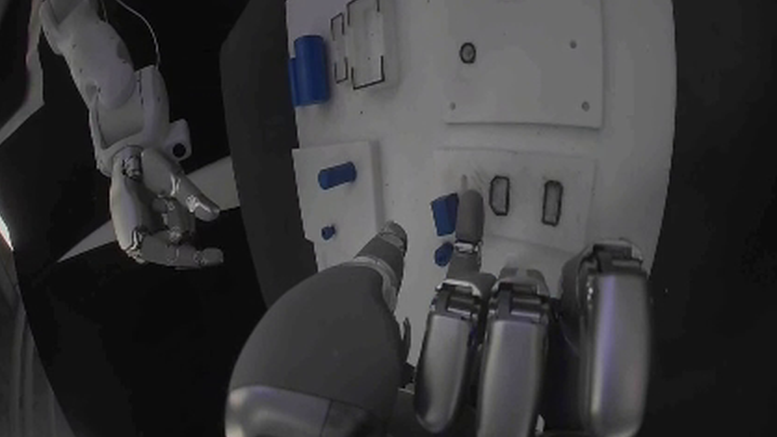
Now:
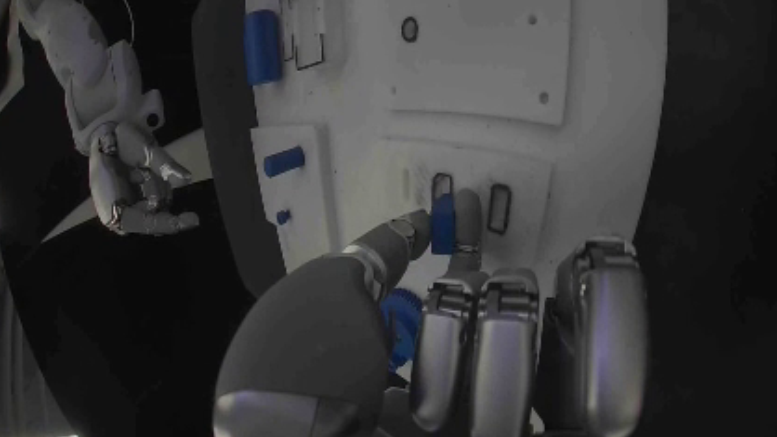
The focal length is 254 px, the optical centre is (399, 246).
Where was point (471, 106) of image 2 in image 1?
[525, 117]
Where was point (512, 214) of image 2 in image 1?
[563, 207]
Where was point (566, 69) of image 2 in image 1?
[601, 82]
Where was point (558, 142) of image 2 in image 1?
[597, 142]
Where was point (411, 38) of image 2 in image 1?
[469, 60]
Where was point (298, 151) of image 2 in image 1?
[349, 166]
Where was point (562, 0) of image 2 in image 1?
[595, 28]
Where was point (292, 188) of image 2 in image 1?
[341, 203]
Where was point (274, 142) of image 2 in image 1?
[320, 159]
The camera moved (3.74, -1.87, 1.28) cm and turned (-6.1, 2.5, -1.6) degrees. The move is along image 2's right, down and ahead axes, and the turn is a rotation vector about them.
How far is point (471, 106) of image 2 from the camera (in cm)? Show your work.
In image 1: (525, 117)
Lens distortion: too large to triangulate
Depth by eye ≈ 12.4 cm
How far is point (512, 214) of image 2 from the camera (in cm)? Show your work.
In image 1: (563, 207)
Lens distortion: too large to triangulate
Depth by eye ≈ 13.1 cm
